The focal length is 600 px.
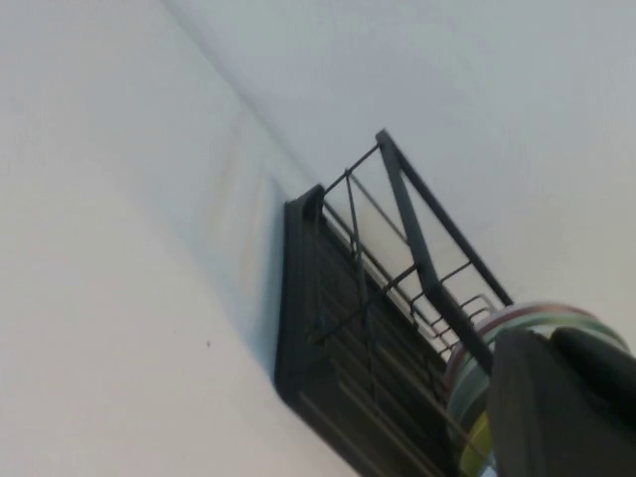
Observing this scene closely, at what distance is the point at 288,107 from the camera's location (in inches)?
29.31

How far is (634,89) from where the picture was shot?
70.9cm

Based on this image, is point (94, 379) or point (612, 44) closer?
point (94, 379)

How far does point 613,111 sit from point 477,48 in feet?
0.597

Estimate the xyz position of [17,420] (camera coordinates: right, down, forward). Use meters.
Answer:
(-0.119, 0.071, 0.246)

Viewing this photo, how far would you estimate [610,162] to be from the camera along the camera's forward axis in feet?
2.455

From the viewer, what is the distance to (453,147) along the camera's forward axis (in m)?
0.751

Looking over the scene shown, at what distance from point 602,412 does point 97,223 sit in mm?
340

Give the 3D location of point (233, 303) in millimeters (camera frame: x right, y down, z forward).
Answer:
(-60, 43, 457)

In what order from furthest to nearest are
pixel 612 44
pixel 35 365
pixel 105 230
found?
1. pixel 612 44
2. pixel 105 230
3. pixel 35 365

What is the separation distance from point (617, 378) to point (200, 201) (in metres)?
0.445

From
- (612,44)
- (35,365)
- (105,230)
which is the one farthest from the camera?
(612,44)

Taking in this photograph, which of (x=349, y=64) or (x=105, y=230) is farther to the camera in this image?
(x=349, y=64)

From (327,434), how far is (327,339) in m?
0.070

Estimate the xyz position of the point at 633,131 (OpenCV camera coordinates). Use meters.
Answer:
(0.387, -0.138, 0.731)

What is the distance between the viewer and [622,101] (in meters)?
0.715

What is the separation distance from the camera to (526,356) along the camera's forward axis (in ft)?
0.322

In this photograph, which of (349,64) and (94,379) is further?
(349,64)

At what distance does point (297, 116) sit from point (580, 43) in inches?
13.18

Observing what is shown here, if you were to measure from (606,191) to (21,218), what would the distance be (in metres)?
0.692

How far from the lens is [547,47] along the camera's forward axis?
691 mm

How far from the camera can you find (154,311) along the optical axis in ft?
1.207

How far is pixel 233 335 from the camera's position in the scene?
1.407 feet
